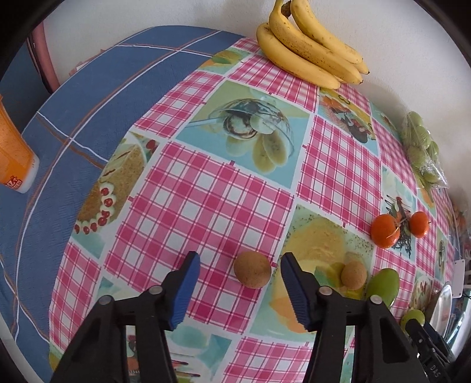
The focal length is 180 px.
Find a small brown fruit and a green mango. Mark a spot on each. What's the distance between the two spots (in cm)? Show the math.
Small brown fruit: pixel (252, 273), depth: about 11.1 cm
Green mango: pixel (383, 285), depth: about 12.0 cm
Offset in the image plane: about 13.4 cm
Depth offset = 12.0 - 11.1 = 0.9 cm
Total distance = sqrt(offset in the image plane^2 + depth offset^2) = sqrt(13.4^2 + 0.9^2) = 13.4 cm
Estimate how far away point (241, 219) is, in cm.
14.2
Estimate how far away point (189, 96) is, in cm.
17.2
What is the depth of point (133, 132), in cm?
14.6
